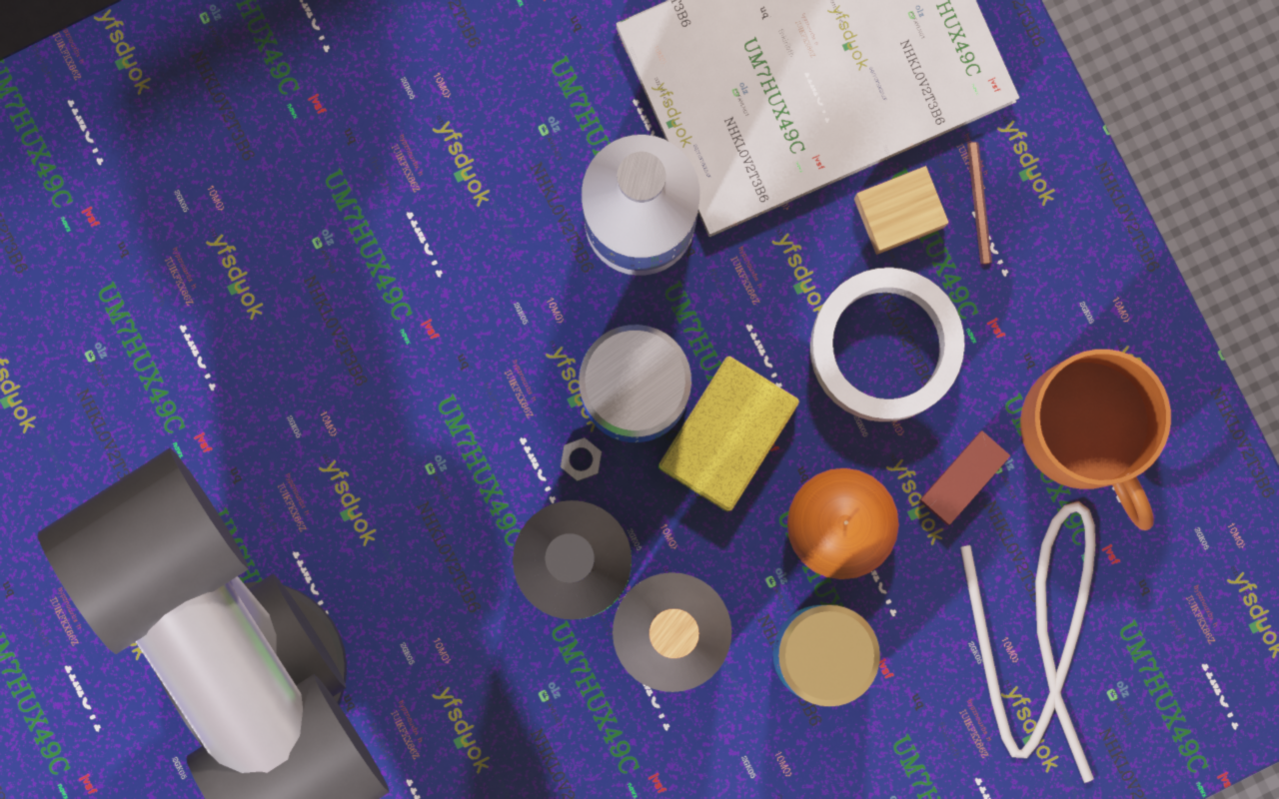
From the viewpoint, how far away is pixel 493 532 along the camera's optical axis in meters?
2.892

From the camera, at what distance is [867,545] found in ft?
9.281

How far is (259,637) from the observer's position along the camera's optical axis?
265.0 cm

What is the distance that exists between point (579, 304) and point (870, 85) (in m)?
0.249

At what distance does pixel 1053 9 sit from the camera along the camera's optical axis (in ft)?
11.881

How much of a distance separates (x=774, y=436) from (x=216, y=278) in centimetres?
39.8

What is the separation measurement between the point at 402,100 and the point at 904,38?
34.6 cm

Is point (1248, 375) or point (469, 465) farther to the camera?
point (1248, 375)

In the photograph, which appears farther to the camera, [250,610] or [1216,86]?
[1216,86]

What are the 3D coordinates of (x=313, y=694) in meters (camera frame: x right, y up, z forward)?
(-0.206, -0.187, 2.680)

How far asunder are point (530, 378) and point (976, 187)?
33.2cm

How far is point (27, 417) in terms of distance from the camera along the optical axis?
2.895 meters

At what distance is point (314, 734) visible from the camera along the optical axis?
8.742 ft

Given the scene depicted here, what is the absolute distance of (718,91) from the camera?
113.51 inches

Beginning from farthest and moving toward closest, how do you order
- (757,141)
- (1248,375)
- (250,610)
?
(1248,375) → (757,141) → (250,610)

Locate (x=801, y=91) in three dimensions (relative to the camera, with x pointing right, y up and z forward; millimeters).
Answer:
(110, 210, 2883)

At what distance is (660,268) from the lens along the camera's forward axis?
9.434 ft
